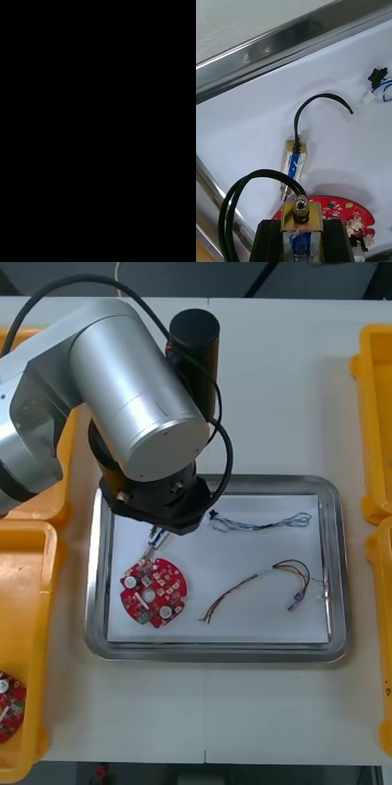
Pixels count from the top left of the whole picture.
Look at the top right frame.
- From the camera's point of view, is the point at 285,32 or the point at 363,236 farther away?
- The point at 363,236
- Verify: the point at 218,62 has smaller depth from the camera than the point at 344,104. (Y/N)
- Y
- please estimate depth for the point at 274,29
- Approximately 113 mm
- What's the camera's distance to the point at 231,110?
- Approximately 161 mm
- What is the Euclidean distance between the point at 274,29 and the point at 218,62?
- Approximately 35 mm
